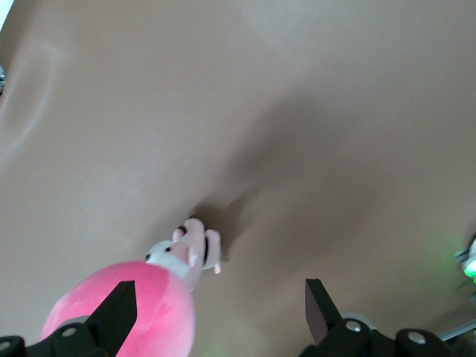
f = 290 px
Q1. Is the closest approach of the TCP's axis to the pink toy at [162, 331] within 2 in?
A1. No.

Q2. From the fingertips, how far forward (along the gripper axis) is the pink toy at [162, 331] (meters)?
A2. That'd be 0.09 m.

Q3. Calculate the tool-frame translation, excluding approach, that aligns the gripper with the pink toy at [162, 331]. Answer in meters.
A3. The gripper should go 0.06 m to the left and 0.09 m down.

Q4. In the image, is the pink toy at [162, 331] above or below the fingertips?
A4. In the image, the pink toy at [162, 331] is below the fingertips.

